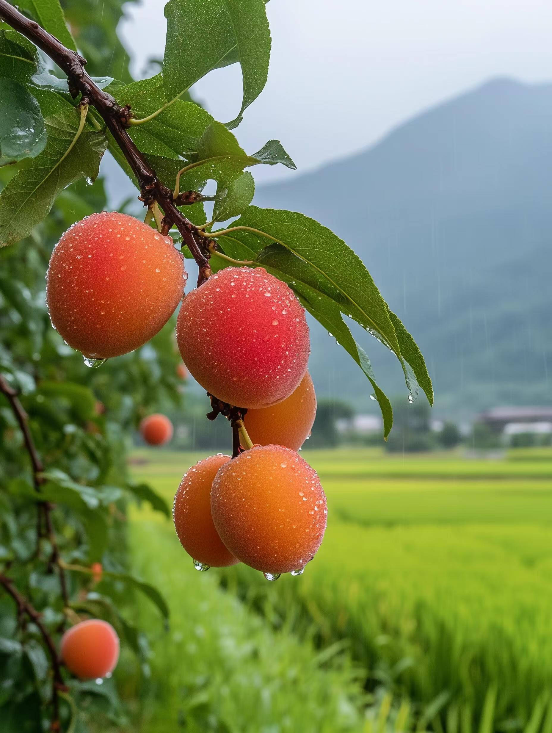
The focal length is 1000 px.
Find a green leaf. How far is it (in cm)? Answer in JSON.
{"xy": [328, 287], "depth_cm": 37.5}
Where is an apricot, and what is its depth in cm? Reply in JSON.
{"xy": [112, 283], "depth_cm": 35.1}
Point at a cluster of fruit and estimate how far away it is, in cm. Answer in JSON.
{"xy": [226, 362], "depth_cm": 34.4}
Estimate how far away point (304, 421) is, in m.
0.390
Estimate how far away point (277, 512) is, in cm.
35.3
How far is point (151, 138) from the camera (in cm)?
41.5
